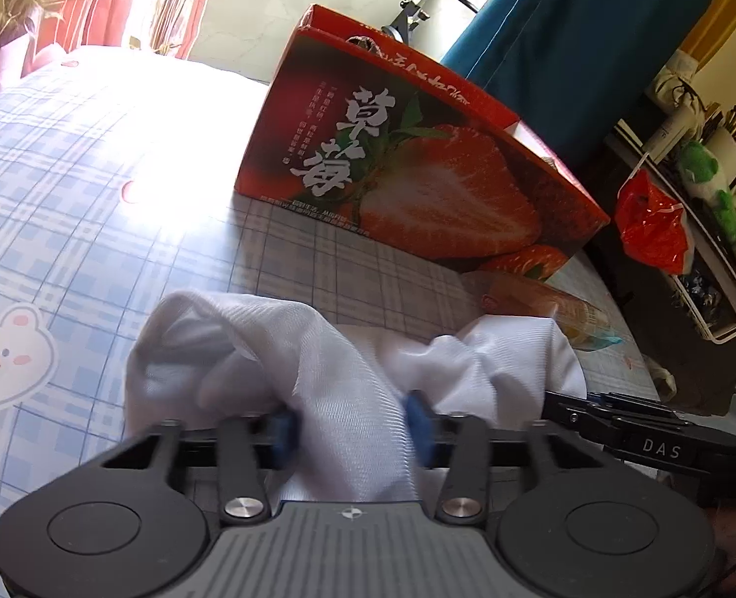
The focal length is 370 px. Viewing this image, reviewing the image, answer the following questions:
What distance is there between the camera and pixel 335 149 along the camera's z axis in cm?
22.8

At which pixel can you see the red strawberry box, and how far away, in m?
[409,175], 0.248 m

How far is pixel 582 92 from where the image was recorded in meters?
0.45

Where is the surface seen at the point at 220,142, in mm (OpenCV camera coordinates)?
(-126, -136, 282)

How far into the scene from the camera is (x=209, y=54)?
1.46 metres

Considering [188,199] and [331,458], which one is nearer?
[331,458]

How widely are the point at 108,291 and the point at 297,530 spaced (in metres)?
0.16

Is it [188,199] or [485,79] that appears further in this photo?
[485,79]

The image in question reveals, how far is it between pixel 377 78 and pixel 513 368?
0.601ft

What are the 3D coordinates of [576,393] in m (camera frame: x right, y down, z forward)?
(0.135, 0.059, 0.205)

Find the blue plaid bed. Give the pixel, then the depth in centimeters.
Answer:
(87, 185), 18.3 centimeters

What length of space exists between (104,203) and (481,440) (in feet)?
0.78

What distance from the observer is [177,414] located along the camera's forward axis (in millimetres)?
124

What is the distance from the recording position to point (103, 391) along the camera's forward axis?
0.13 metres

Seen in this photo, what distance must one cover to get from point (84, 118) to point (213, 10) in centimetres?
172.2

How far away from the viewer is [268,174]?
23.9cm

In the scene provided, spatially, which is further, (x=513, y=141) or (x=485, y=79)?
(x=485, y=79)

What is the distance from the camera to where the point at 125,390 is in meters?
0.12

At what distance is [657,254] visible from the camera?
44.9 centimetres
